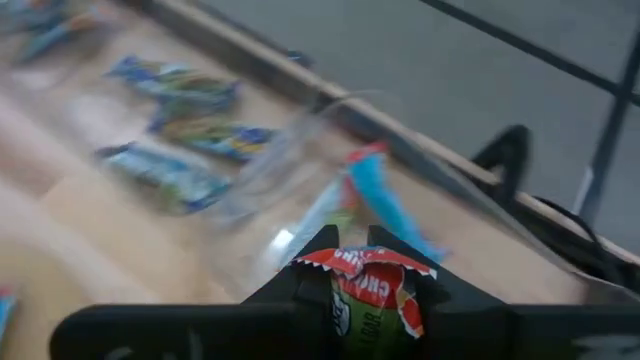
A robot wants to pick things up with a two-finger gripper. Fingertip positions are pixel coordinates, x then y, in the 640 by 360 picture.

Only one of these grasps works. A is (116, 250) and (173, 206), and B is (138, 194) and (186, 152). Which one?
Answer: B

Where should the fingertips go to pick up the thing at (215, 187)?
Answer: [[153, 207], [193, 153]]

